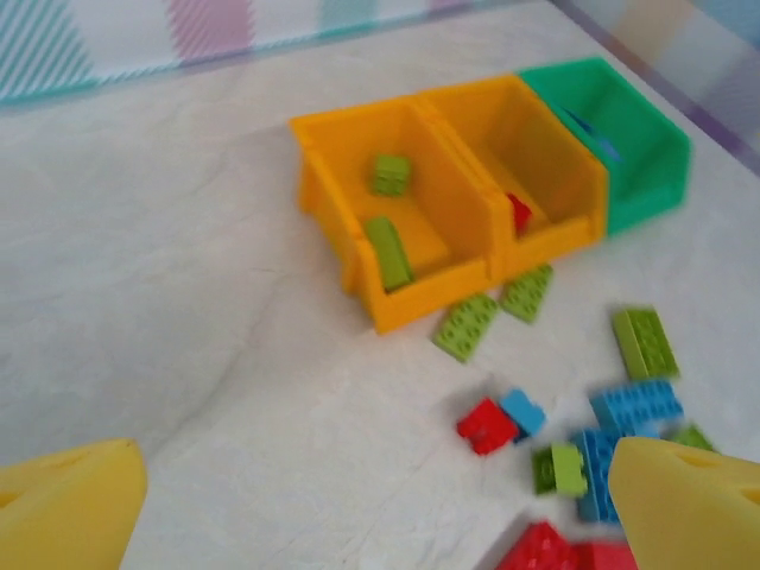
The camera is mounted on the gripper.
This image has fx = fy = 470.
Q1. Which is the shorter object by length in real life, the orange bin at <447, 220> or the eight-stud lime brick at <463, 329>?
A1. The eight-stud lime brick.

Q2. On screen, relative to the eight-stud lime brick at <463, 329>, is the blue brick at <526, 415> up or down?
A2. Down.

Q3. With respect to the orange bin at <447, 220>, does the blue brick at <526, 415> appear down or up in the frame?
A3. Down.

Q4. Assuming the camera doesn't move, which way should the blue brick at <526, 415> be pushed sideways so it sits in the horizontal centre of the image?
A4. Left.

